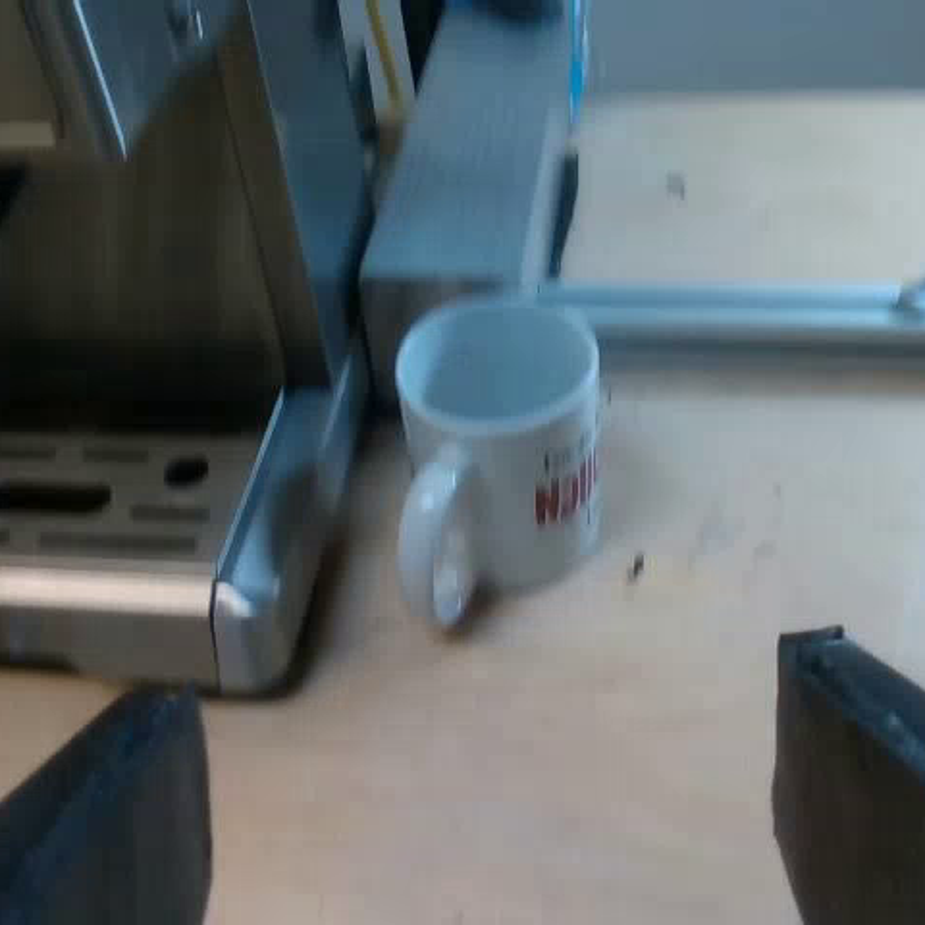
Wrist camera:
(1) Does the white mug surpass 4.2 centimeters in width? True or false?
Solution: True.
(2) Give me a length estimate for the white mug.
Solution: About 12.2 centimeters.
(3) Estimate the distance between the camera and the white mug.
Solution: About 51.3 centimeters.
